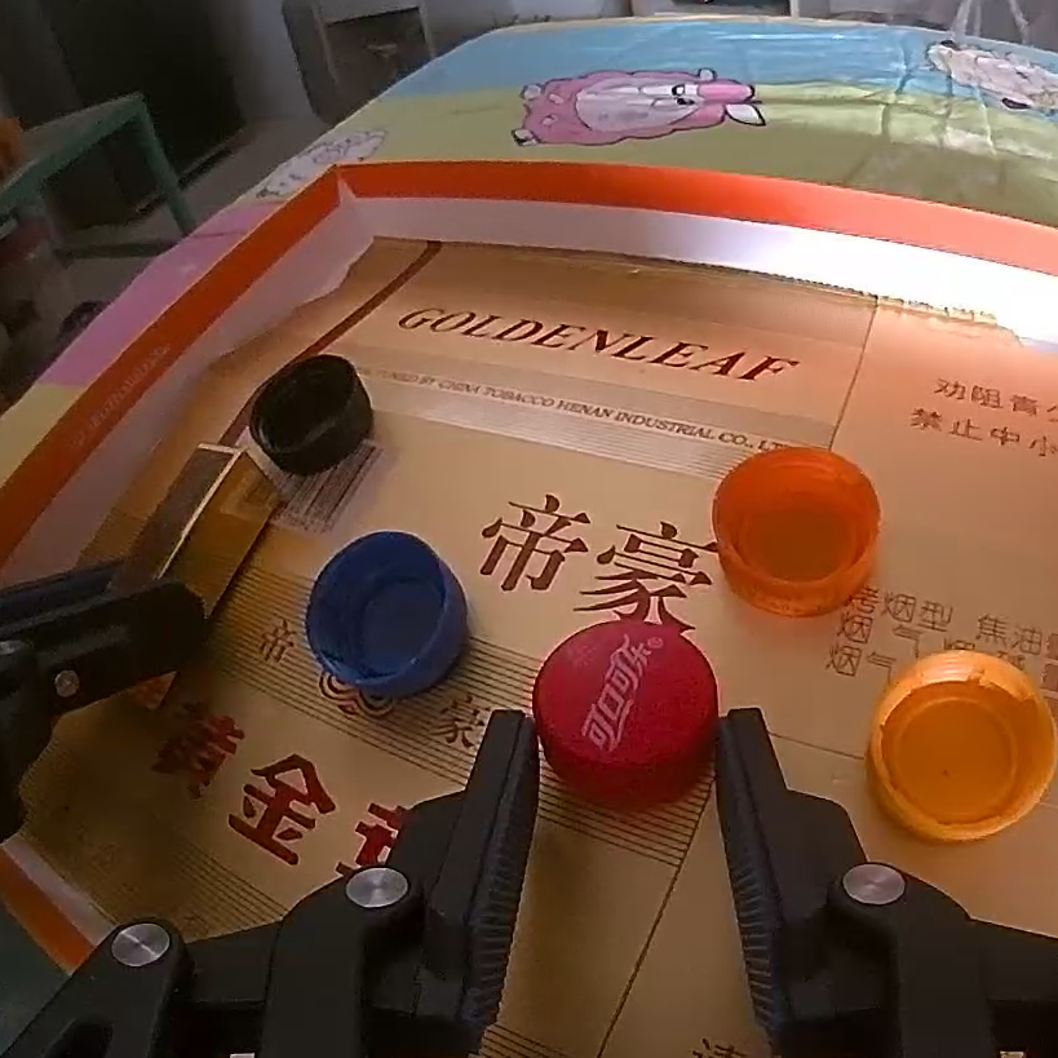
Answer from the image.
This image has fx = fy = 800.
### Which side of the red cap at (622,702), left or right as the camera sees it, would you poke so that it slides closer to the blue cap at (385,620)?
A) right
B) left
A

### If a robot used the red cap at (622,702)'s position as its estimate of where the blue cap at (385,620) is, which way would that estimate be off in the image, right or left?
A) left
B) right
B

